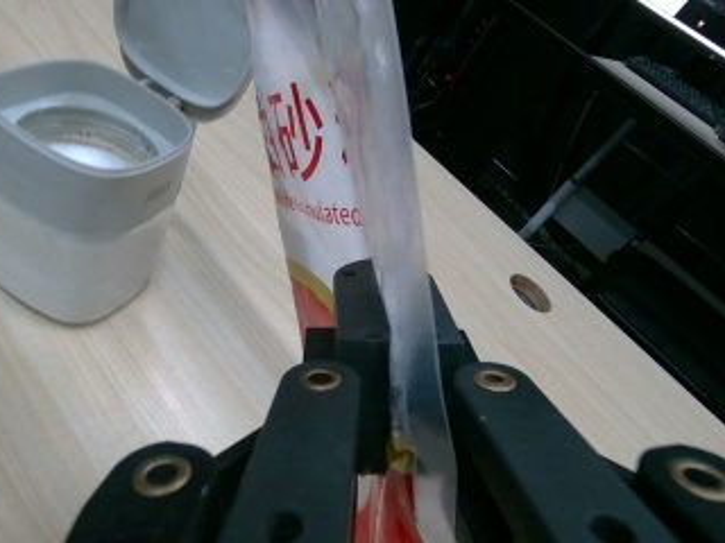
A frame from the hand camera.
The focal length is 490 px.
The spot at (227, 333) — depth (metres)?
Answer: About 0.287 metres
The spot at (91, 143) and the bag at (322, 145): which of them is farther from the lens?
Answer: The spot at (91, 143)
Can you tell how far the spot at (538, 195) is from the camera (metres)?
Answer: About 1.979 metres
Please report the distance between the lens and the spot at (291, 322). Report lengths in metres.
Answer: About 0.318 metres
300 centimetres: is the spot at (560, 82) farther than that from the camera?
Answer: Nope
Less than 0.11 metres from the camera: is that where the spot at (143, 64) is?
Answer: Nope
